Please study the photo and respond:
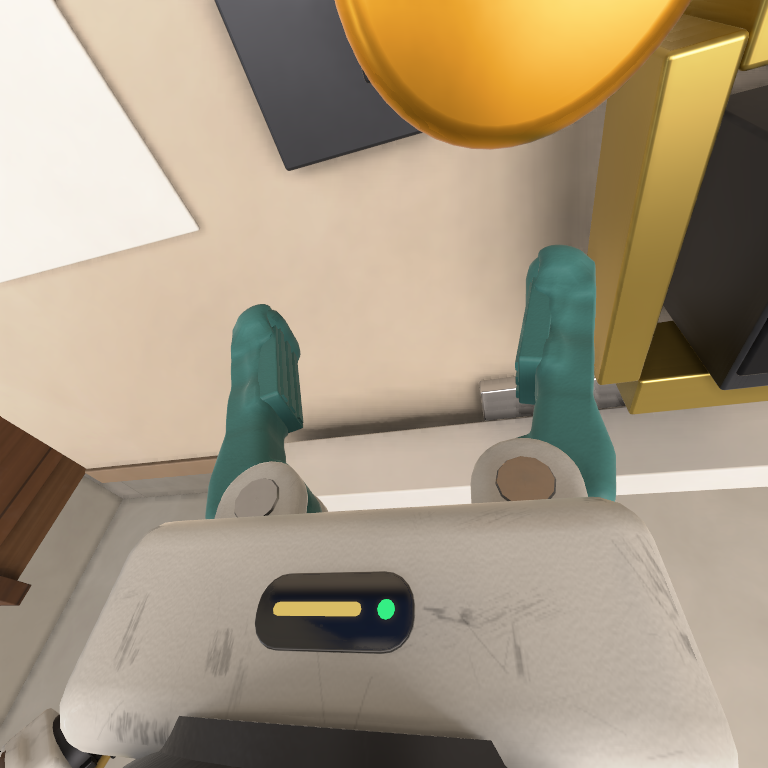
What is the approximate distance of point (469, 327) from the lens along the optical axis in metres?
0.278

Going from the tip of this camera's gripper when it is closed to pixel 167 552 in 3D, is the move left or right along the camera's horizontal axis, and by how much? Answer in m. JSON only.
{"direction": "left", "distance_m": 0.036}

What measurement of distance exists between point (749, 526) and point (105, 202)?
2.167 meters

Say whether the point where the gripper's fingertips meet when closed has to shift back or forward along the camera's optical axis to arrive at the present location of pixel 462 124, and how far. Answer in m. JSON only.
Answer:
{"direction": "back", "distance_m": 0.067}

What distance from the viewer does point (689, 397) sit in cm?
20.6

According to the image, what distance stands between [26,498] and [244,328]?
3.480 ft

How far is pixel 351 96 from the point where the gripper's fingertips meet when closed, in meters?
0.113

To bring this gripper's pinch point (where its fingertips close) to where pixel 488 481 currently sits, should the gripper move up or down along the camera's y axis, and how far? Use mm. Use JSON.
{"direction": "down", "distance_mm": 41}

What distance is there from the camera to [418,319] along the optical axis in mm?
276

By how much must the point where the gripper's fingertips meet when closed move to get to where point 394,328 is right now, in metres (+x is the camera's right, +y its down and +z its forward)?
(0.002, -0.016, 0.163)

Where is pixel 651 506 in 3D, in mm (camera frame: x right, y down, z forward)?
(1152, 527, 1658)

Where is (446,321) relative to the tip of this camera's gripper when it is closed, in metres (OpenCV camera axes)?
(0.039, -0.020, 0.155)

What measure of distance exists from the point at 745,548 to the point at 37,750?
2.061 meters

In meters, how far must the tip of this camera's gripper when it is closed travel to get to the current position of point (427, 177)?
0.121

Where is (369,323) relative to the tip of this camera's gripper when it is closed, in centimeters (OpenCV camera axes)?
(-1.6, -2.0, 16.1)

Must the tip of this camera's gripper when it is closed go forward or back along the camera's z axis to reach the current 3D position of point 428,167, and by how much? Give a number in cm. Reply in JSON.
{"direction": "forward", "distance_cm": 8.0}

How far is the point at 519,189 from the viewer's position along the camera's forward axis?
0.206 metres

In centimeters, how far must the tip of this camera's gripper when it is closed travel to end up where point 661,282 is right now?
11.4

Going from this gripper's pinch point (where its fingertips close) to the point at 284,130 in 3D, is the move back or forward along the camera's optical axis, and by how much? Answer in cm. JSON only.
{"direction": "forward", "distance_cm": 5.9}

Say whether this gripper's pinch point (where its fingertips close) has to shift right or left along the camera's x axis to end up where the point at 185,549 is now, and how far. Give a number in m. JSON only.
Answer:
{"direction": "left", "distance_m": 0.034}
